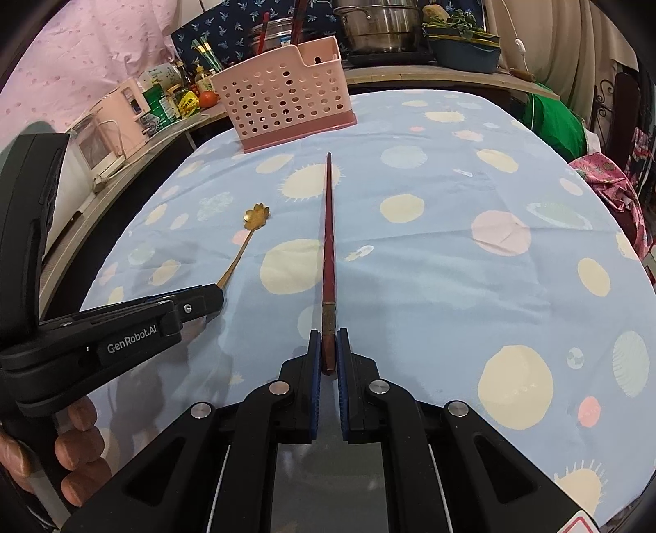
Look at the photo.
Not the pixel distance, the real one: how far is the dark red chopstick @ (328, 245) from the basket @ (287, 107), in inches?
around 10.2in

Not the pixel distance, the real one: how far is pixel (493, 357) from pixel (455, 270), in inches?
around 2.3in

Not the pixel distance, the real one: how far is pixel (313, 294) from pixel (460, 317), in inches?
around 3.5in

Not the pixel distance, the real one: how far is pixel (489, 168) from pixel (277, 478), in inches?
around 11.5in

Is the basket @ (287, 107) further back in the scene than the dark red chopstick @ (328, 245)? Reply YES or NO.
YES

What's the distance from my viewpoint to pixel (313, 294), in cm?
around 16.0cm

